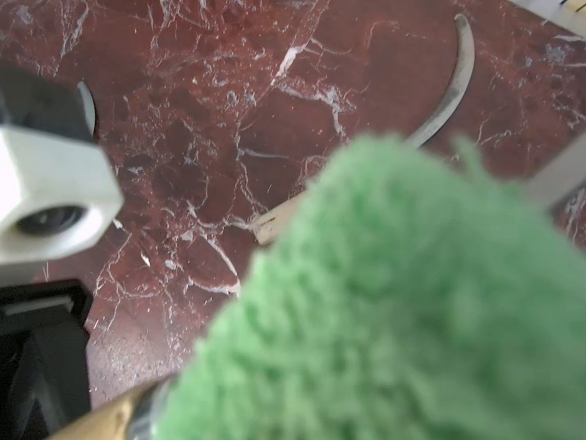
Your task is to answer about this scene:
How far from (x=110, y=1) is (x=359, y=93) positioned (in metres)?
0.318

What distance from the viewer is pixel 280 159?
1.121 ft

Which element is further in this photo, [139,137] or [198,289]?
[139,137]

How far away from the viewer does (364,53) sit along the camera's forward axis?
357 millimetres

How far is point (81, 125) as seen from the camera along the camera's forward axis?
0.097 m

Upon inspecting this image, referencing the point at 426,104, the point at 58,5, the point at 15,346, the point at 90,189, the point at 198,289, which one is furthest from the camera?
the point at 58,5

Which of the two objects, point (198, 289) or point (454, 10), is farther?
point (454, 10)

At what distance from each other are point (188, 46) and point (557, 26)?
0.367 meters

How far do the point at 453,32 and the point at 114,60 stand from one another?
0.366 m

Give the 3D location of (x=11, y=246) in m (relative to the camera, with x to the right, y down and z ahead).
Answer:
(-0.078, 0.007, 0.085)

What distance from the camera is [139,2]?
390 millimetres

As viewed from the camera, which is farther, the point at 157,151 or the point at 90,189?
the point at 157,151

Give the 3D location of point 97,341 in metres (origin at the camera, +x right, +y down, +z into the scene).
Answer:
(-0.199, 0.115, 0.317)

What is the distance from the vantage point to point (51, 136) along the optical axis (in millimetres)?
86

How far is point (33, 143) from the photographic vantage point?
0.263 feet

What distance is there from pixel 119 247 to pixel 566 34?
1.558ft

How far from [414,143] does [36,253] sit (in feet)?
1.015

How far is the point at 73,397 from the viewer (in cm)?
11.3

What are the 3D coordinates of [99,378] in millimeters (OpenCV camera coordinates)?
(-194, 148, 310)

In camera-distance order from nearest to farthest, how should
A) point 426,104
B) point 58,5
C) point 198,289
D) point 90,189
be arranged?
point 90,189, point 198,289, point 426,104, point 58,5

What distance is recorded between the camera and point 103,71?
0.376 m

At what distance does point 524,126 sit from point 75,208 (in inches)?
14.66

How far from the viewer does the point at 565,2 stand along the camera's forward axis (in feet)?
1.215
